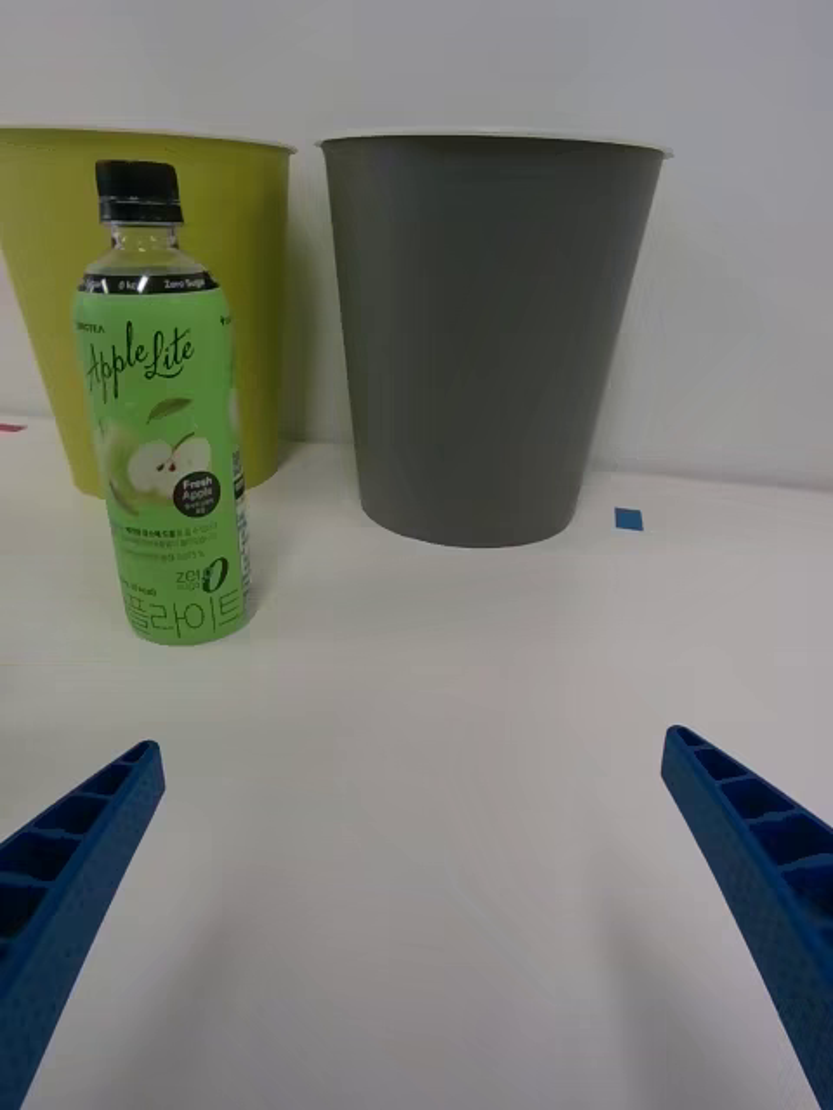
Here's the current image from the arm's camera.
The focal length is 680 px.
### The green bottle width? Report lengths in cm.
The breadth of the green bottle is about 6.0cm.

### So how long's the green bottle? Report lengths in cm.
The longest side of the green bottle is approximately 20.5cm.

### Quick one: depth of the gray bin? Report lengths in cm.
The gray bin has a depth from the camera of 36.7cm.

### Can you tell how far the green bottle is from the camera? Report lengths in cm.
The distance between the camera and the green bottle comes out to 26.6cm.

